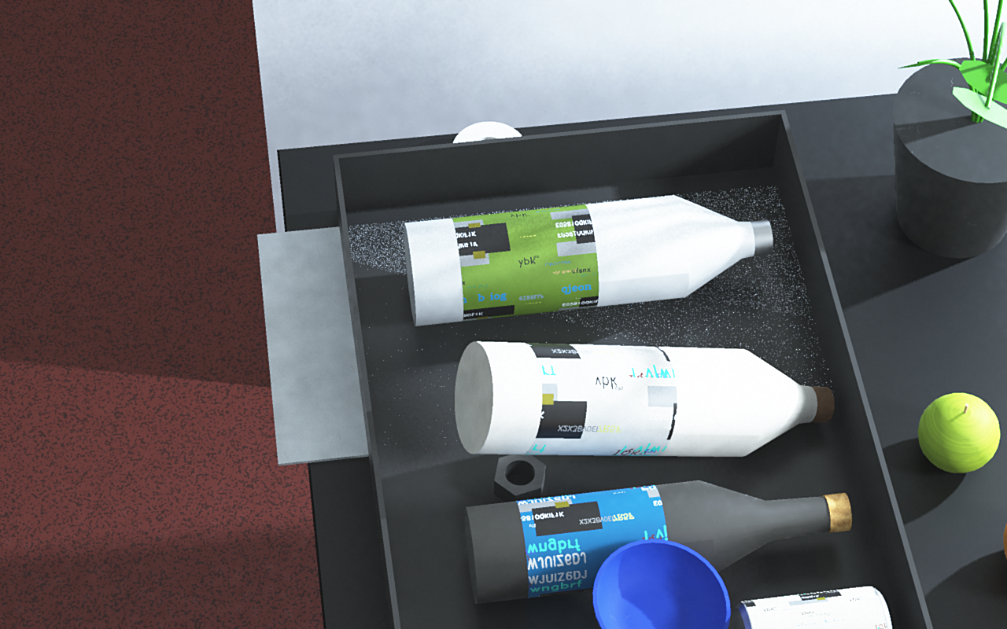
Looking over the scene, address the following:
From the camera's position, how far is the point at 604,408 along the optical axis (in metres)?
1.83

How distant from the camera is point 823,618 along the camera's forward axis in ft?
5.80

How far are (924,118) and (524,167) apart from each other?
0.35 meters

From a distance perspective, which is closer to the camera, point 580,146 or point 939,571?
point 939,571

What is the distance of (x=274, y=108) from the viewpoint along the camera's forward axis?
250.7 centimetres

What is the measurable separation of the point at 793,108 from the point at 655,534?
1.749ft

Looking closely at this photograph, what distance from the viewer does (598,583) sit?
1.78m

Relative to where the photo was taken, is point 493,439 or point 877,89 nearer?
point 493,439

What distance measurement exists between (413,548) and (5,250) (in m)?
1.32

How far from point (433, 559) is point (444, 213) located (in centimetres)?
35.7

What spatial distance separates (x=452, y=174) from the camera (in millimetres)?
2077

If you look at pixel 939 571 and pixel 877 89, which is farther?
pixel 877 89

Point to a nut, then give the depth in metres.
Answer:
(519, 467), 1.924 metres

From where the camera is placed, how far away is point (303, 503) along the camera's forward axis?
282.4 cm

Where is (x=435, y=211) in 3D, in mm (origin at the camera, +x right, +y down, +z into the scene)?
(-61, -91, 2097)

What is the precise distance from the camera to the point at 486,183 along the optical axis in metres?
2.09

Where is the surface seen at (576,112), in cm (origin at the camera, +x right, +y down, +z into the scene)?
(8.0, -22.1, 257.7)

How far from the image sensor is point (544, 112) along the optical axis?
2.57 metres
